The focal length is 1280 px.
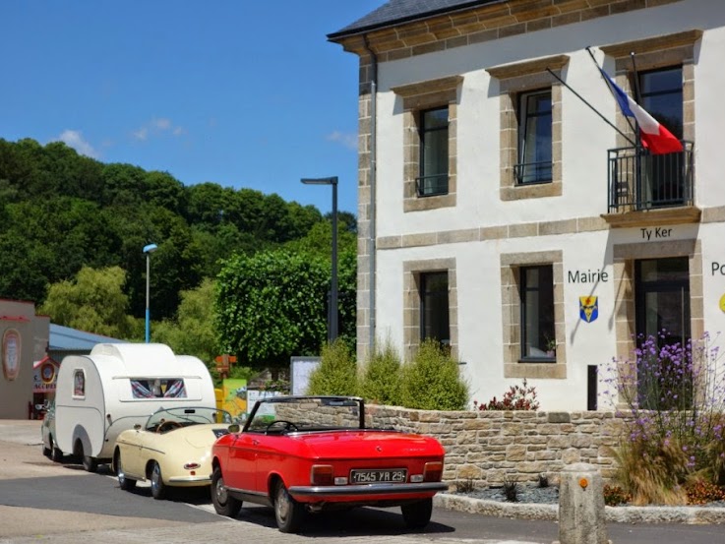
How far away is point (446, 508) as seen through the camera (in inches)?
661

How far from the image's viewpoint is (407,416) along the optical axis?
745 inches

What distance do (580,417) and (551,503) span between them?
2.78 meters

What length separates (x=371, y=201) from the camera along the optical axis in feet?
88.1

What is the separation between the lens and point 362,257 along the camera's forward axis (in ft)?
88.3

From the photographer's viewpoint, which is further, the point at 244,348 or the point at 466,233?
the point at 244,348

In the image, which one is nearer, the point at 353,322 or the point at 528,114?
the point at 528,114

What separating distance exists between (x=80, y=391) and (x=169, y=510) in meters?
7.98

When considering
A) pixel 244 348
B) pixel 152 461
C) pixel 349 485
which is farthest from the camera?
pixel 244 348

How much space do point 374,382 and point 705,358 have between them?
5.93 metres

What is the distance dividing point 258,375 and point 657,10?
1571 inches

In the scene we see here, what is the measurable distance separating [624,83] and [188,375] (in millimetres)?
9702

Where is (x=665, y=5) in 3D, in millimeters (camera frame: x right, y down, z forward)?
(5229, -4602, 22231)

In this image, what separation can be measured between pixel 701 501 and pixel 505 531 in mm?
2876

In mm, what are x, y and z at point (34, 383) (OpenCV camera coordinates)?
(-13453, 4566, 52538)

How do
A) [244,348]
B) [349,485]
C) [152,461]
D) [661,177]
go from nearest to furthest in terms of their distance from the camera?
[349,485]
[152,461]
[661,177]
[244,348]

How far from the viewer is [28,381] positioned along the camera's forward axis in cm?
5063

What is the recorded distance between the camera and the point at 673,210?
21.4 metres

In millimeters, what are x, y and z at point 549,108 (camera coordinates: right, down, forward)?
(3531, -3085, 24301)

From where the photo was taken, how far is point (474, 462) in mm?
18383

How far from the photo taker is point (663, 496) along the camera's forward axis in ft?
51.6

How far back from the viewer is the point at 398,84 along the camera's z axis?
26.6 meters
